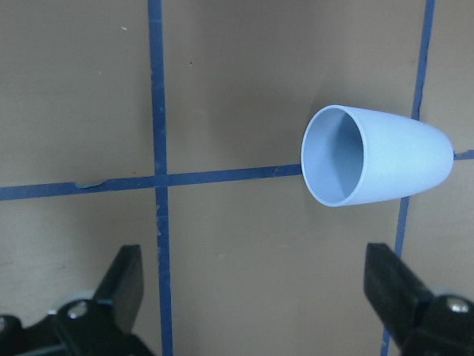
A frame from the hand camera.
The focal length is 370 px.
[INFO] hand move to the cup (millimeters): right: 81, up: 23, forward: 103
